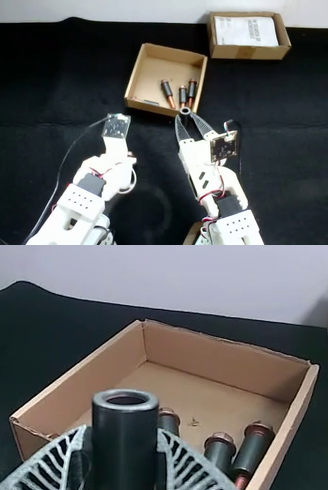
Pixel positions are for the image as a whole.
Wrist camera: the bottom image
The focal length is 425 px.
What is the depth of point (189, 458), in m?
0.12
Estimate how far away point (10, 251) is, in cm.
50.0
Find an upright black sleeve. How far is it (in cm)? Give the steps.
Position in the image: (124, 457)
Edges: (93, 458), (156, 458)
Size in the image = 156 - 93 = 63 px
Real size ≈ 1.8 cm
Depth = focal length × real size / size in the image = 425 × 1.8 / 63 = 12.1 cm
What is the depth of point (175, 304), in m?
0.48
